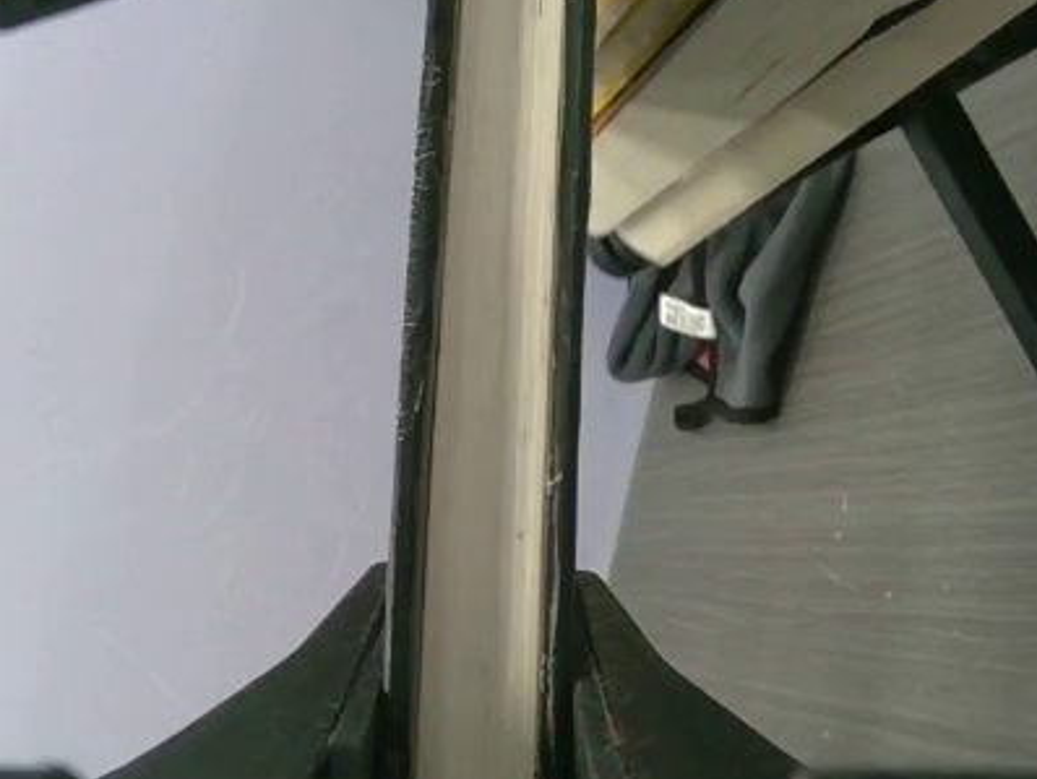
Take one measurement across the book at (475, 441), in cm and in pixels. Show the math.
True span ≈ 1.7 cm
Opposite edges: (399, 439), (574, 444)
Apparent span = √((574 − 399)² + (444 − 439)²) = 175 px
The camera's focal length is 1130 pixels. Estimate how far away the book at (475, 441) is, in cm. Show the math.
Depth = focal length × true span / apparent span = 1130 × 1.7 / 175 = 11.0 cm
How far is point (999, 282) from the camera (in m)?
0.42
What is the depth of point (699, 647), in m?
0.66
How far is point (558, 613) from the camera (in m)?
0.10
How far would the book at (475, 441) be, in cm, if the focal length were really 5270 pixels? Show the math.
Depth = focal length × true span / apparent span = 5270 × 1.7 / 175 = 51.2 cm
